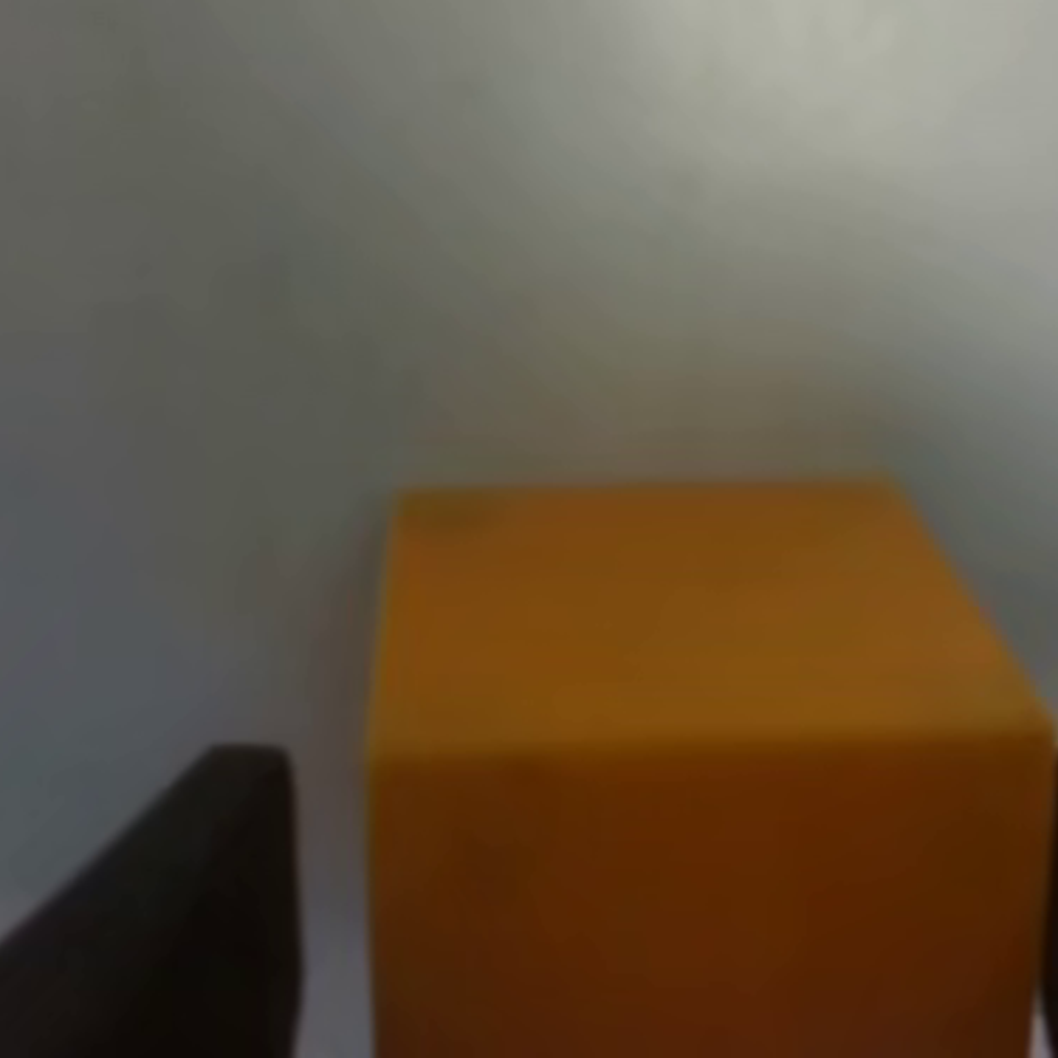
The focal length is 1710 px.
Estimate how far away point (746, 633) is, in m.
0.121
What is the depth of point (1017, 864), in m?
0.111
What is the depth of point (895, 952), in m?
0.111
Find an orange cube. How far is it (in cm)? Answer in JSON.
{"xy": [715, 754], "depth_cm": 10.6}
